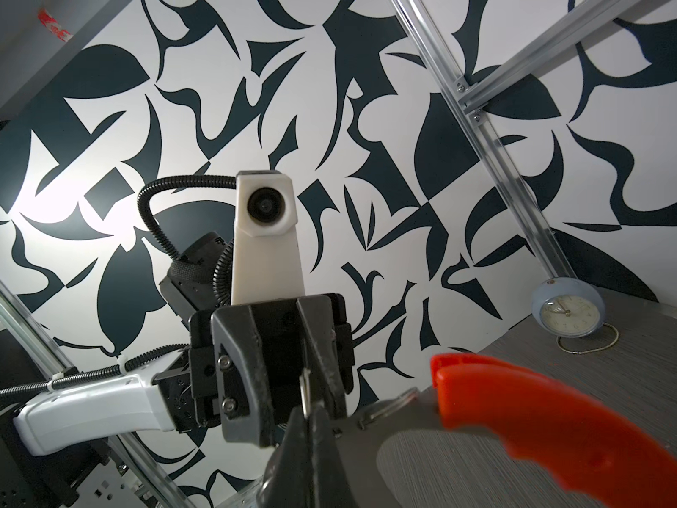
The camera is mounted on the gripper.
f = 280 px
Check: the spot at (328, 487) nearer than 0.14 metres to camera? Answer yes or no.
yes
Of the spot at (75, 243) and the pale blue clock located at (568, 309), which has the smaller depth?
the pale blue clock located at (568, 309)
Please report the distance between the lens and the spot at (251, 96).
about 0.563 metres
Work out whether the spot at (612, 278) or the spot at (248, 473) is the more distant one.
the spot at (248, 473)
